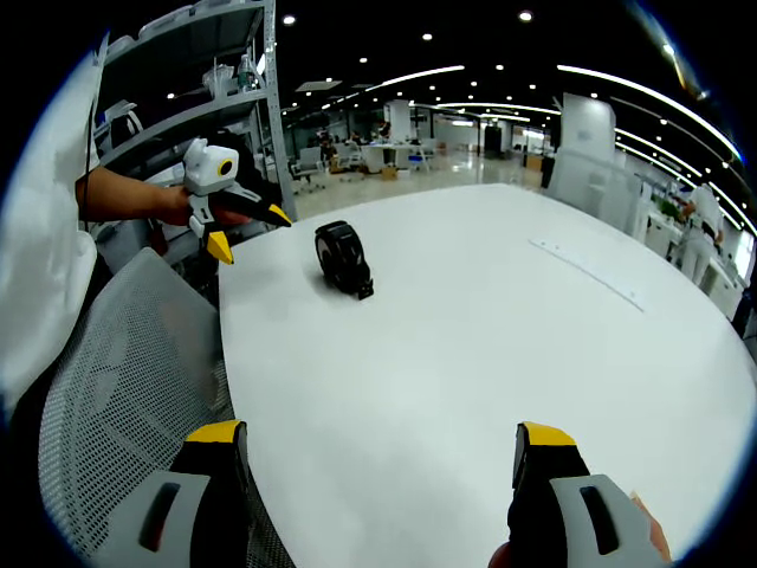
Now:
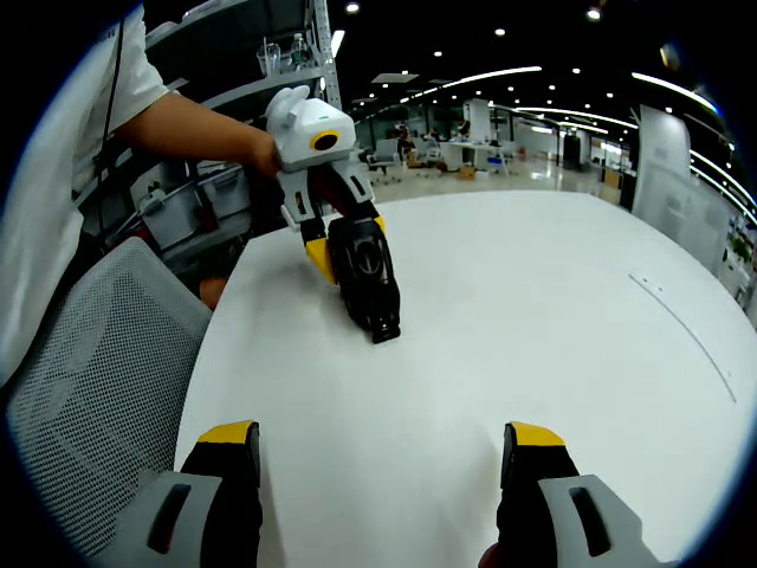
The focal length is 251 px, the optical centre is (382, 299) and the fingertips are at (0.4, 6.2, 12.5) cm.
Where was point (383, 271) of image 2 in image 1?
[359, 257]
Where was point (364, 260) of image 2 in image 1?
[350, 249]
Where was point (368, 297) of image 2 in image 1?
[352, 272]
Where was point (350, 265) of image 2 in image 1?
[340, 253]
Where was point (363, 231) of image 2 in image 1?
[344, 231]
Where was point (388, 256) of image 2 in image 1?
[360, 247]
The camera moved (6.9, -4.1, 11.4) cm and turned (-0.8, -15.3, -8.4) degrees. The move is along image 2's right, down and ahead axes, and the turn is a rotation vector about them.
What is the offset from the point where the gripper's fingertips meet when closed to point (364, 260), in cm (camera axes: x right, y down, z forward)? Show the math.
Match in image 1: (350, 249)
Lens distortion: small
With the camera's turn undone = (350, 249) rotated by (0.8, 15.3, 8.4) degrees = (425, 246)
Shift in x = 425 − 364 = 61 px
Pixels from centre = 425 − 382 = 43 px
Depth = (focal length × move right − pixels from centre × move ahead) ÷ shift = (251 × 6.9 − 43 × 11.4) ÷ 61 = (1731.9 − 490.2) ÷ 61 = 1241.7 ÷ 61 = 20.4 cm
Right of the camera = (x − centre x) × depth ÷ focal length = (364 − 382) × 20.4 ÷ 251 = -1.5 cm
Down from the camera = (y − centre y) × depth ÷ focal length = (260 − 299) × 20.4 ÷ 251 = -3.2 cm
From the fingertips = (right, down, depth) − fingertips = (-1.5, -3.2, 20.4) − (0.4, 6.2, 12.5) = (-1.9, -9.4, 7.9) cm
Is that point where the fingertips would close? no
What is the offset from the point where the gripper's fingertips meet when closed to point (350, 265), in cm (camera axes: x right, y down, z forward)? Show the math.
Match in image 1: (340, 253)
Lens distortion: small
With the camera's turn undone = (340, 253) rotated by (0.8, 15.3, 8.4) degrees = (415, 249)
Shift in x = 415 − 350 = 65 px
Pixels from centre = 415 − 382 = 33 px
Depth = (focal length × move right − pixels from centre × move ahead) ÷ shift = (251 × 6.9 − 33 × 11.4) ÷ 65 = (1731.9 − 376.2) ÷ 65 = 1355.7 ÷ 65 = 20.9 cm
Right of the camera = (x − centre x) × depth ÷ focal length = (350 − 382) × 20.9 ÷ 251 = -2.7 cm
Down from the camera = (y − centre y) × depth ÷ focal length = (265 − 299) × 20.9 ÷ 251 = -2.8 cm
From the fingertips = (right, down, depth) − fingertips = (-2.7, -2.8, 20.9) − (0.4, 6.2, 12.5) = (-3.1, -9.0, 8.4) cm
Is that point where the fingertips would close? no
